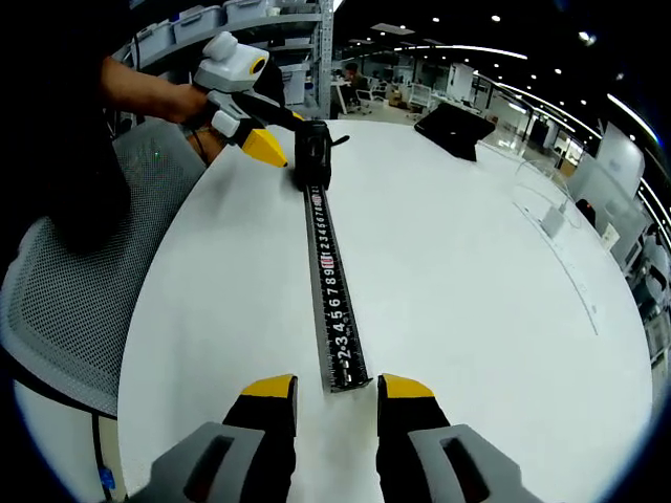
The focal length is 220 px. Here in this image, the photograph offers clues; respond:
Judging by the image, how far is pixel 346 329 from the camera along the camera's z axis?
0.479 feet

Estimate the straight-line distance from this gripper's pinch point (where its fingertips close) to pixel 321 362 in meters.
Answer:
0.02

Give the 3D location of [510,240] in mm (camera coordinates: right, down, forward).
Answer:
(243, -38, 242)

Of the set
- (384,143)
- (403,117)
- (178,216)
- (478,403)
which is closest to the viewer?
(478,403)

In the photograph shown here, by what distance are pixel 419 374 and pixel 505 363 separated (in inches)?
3.45

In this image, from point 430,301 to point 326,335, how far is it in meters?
0.10

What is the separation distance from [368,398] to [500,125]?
224.98 inches

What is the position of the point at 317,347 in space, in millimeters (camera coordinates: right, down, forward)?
(-14, 56, 150)

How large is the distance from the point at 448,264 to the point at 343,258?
0.351 ft

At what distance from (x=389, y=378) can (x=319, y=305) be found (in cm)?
8.3

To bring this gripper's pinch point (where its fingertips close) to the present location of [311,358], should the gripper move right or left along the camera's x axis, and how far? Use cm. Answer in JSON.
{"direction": "left", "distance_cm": 2.2}

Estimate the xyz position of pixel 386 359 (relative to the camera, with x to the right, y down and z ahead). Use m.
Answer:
(0.035, 0.065, 0.145)

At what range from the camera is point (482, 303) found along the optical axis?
0.581 ft

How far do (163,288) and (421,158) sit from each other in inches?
18.42

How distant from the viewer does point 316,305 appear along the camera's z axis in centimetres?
17.0

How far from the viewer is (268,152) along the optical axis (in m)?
0.17

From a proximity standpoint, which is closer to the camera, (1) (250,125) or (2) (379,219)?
(1) (250,125)

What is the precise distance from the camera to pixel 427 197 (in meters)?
0.28

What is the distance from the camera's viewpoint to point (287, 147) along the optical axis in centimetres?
38.7

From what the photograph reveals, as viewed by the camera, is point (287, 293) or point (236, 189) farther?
point (236, 189)

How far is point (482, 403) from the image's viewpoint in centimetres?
11.9

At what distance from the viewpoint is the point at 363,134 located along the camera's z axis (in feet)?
1.49

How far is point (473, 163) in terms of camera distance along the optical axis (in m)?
0.42

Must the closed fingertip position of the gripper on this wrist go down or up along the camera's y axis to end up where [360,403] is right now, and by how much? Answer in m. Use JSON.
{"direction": "down", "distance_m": 0.027}

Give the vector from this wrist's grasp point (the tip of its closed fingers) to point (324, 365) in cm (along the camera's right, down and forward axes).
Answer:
(-1.3, 0.5, 1.6)

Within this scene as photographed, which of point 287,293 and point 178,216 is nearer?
point 287,293

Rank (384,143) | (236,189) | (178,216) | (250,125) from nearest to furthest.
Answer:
(250,125)
(178,216)
(236,189)
(384,143)
